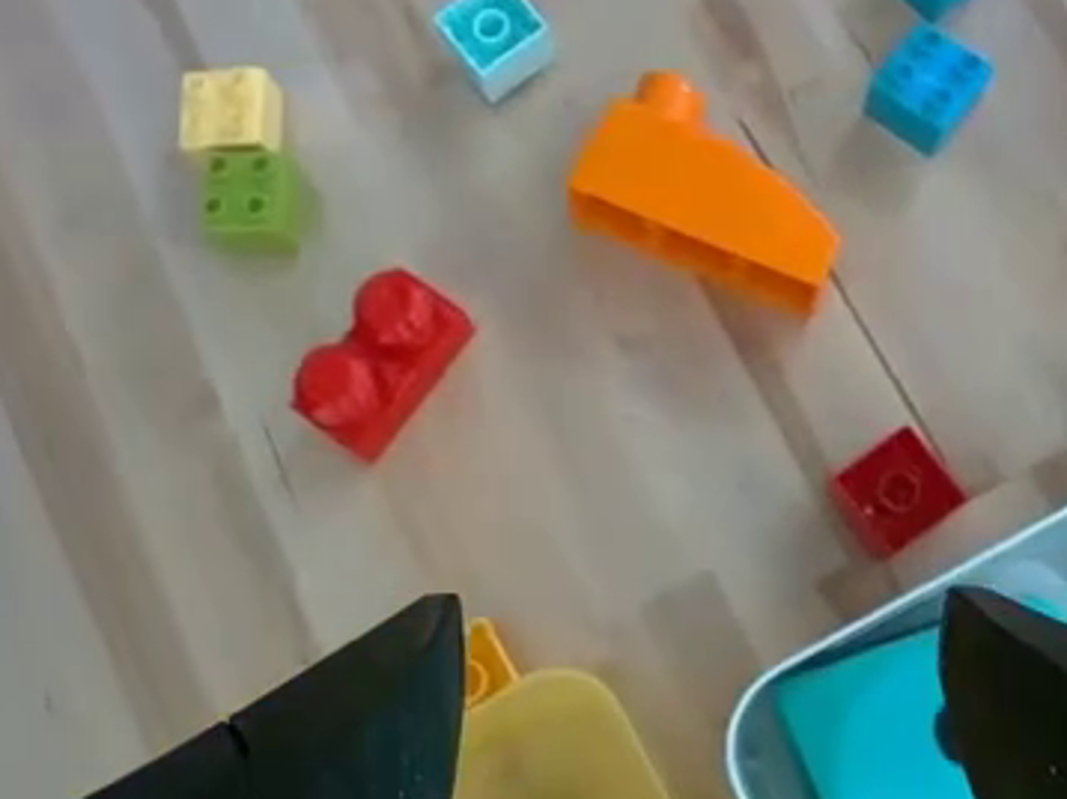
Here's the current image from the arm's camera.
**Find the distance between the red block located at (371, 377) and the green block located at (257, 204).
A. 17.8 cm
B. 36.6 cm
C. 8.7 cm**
C.

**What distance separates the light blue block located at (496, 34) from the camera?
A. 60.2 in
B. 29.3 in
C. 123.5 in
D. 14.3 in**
D.

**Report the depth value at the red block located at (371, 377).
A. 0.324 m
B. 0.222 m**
A.

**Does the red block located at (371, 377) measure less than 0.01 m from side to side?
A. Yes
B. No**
B.

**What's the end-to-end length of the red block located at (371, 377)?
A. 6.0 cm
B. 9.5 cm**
A.

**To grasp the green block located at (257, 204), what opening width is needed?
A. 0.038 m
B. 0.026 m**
A.

